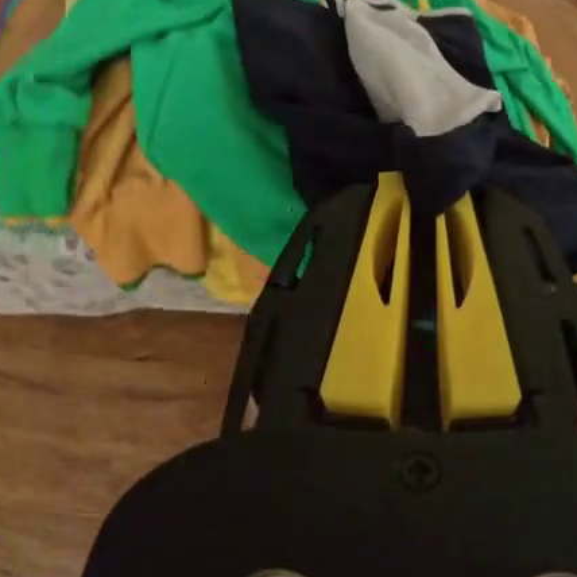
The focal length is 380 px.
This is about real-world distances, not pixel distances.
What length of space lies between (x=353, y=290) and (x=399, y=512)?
4.8 cm

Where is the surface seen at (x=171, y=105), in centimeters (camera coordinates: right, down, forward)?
(-9.0, -12.0, 25.0)

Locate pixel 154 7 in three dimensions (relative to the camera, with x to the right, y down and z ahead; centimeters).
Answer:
(-15.1, -24.5, 29.7)

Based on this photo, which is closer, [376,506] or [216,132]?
[376,506]

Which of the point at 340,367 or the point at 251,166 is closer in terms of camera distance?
the point at 340,367

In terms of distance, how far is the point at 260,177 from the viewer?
0.830ft

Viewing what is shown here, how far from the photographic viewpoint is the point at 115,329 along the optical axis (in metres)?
0.808

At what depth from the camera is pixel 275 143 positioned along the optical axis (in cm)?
25.9

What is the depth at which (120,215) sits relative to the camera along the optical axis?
27.9 centimetres

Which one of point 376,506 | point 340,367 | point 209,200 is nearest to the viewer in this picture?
point 376,506

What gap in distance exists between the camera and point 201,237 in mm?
289

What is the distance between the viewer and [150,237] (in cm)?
28.7

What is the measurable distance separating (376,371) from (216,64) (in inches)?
11.23

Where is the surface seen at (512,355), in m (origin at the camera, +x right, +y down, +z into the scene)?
(0.042, 0.015, 0.066)

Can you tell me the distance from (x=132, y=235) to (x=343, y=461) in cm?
26.7

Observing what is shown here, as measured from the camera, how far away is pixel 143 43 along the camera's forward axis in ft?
0.864

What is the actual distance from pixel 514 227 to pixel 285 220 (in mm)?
181

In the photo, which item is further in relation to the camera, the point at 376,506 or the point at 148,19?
the point at 148,19

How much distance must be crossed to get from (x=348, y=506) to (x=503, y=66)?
545 mm

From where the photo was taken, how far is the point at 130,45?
0.257m

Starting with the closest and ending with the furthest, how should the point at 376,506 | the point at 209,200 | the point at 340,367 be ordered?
the point at 376,506 → the point at 340,367 → the point at 209,200

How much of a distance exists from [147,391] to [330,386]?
0.800 meters

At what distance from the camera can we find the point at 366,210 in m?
0.102
